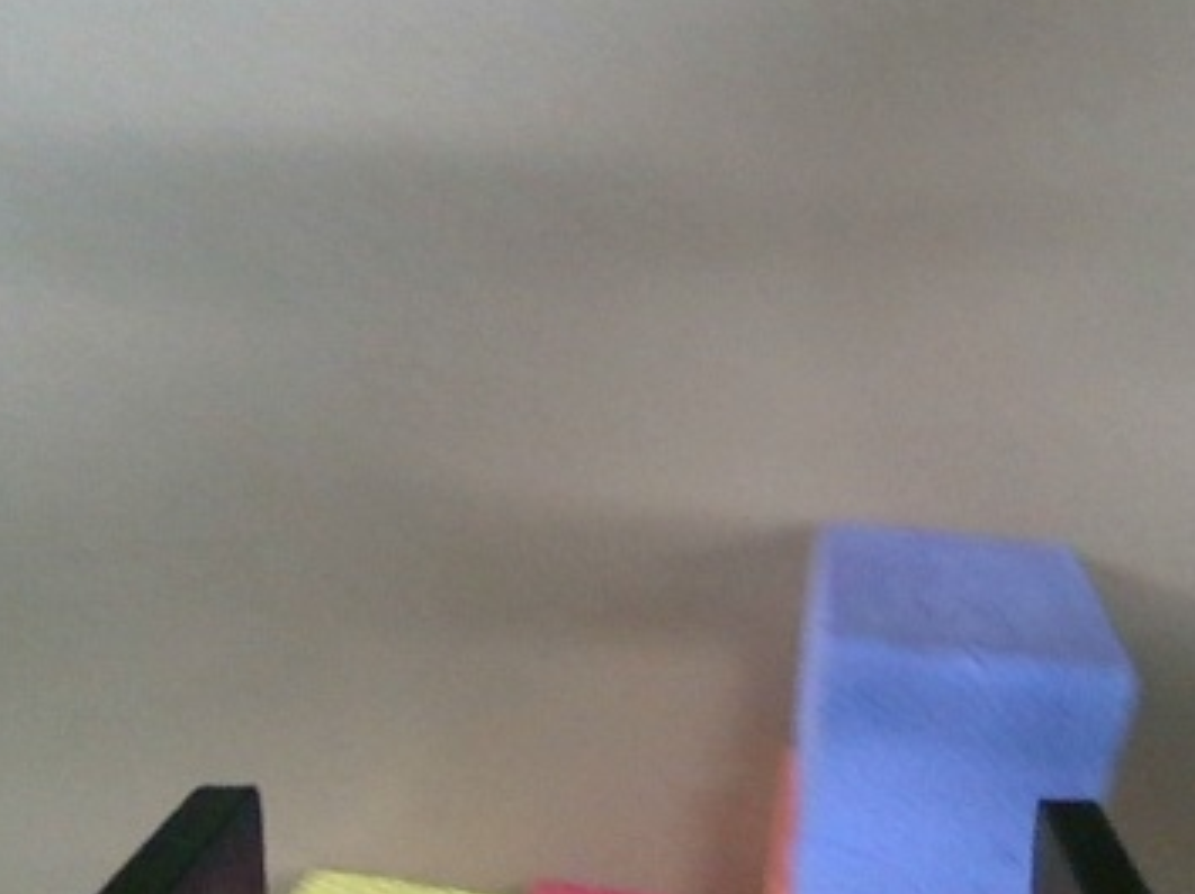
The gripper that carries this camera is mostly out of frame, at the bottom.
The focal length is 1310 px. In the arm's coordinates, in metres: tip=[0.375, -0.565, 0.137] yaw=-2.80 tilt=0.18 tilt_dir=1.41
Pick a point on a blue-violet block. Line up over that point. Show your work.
Blue-violet block: at (967, 713)
Where the gripper would land: (741, 490)
Offset right in the picture ≈ 0.047 m
Offset up in the picture ≈ -0.023 m
Picture right, in the arm's axes = (cos(yaw), sin(yaw)) = (cos(-2.80), sin(-2.80)) = (-0.942, -0.335)
Picture up, in the arm's axes = (-sin(yaw), cos(yaw)) = (0.335, -0.942)
Move = offset right · picture right + offset up · picture up = 0.047 · (-0.942, -0.335) + (-0.023) · (0.335, -0.942) = (-0.052, 0.006) m
New position = tip + move = (0.375, -0.565) + (-0.052, 0.006) = (0.323, -0.559) m
Length of the move = √((-0.052)² + 0.006²) = 0.052 m
Lined up before moving (within 0.02 m)? 0.052 ≥ 0.02, so no
